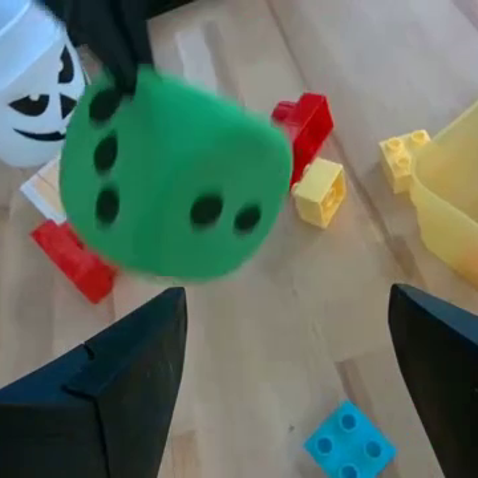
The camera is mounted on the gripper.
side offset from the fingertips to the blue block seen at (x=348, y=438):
3.4 centimeters to the right
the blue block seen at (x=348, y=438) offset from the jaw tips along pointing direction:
6.4 centimeters
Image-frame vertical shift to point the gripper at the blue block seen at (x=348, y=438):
Down
